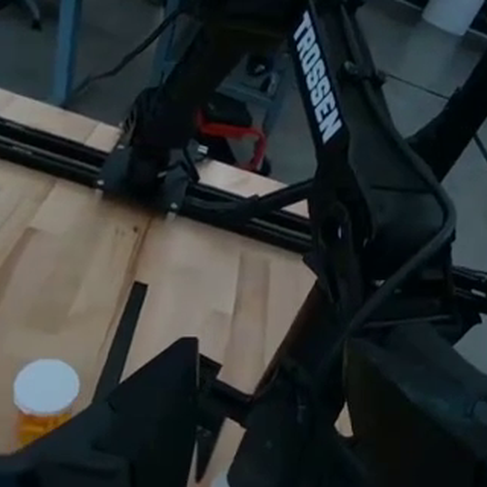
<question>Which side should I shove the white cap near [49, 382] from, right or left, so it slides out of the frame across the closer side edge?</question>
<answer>right</answer>
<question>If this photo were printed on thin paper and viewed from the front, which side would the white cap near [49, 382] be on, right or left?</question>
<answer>left</answer>
